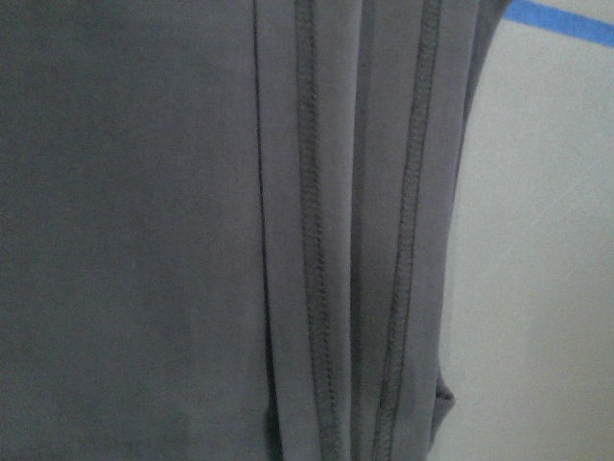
Which is further into the scene, the spot at pixel (212,284) or the spot at pixel (444,332)? -> spot at pixel (444,332)
How far into the scene is the spot at pixel (201,178), counting from the camera, in centimetres? -> 14.7
depth of the spot at pixel (168,269)
Measure in centimetres. -> 14.7
What's the range from the camera to the spot at pixel (365,291), in centimetres? -> 16.7
